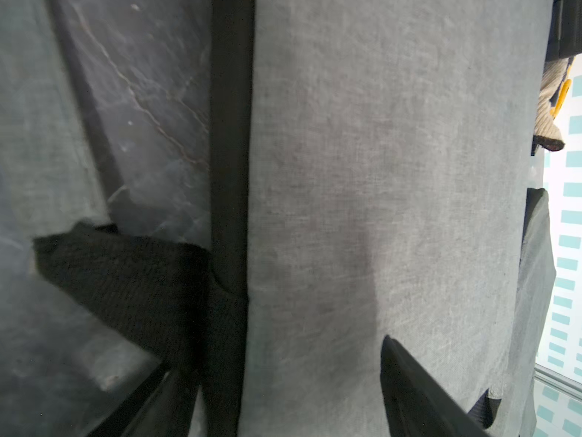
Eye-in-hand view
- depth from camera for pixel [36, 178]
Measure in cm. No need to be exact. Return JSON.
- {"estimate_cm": 6}
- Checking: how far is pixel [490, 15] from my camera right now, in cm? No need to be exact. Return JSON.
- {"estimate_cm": 14}
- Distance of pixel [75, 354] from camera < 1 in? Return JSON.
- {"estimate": false}
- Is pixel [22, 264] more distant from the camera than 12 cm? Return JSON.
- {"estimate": false}
